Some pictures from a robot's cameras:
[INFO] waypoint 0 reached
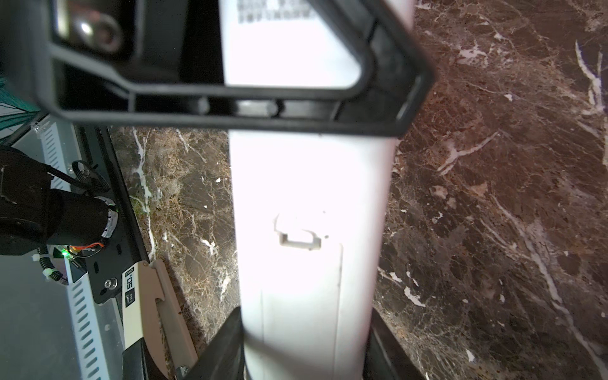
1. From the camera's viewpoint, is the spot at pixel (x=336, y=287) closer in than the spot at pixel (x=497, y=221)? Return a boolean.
True
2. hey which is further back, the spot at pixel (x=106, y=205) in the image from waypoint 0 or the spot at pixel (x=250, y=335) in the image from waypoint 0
The spot at pixel (x=106, y=205) in the image from waypoint 0.
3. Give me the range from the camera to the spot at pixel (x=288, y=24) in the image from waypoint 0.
Around 4.5 cm.
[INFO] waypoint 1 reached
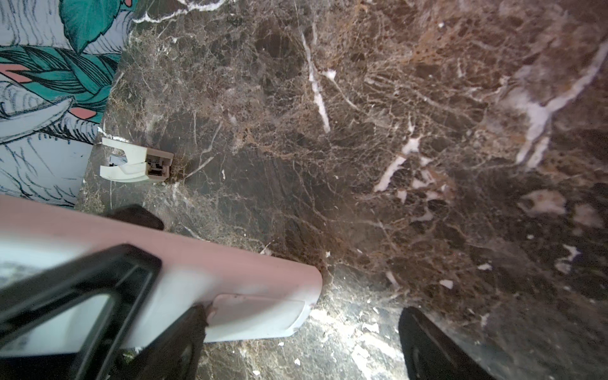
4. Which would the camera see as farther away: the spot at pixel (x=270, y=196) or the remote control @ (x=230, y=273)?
The spot at pixel (x=270, y=196).
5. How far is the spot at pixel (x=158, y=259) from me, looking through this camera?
Around 7.4 cm.
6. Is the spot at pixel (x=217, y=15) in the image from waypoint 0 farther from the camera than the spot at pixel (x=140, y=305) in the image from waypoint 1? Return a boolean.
False
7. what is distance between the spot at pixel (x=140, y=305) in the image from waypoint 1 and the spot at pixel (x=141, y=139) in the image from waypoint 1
Around 27.3 cm.
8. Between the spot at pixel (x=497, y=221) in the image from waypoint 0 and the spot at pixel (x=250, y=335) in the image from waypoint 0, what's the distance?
Around 24.3 cm.
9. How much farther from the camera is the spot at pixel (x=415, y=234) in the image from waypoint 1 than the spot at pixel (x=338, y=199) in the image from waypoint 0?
7.3 cm.
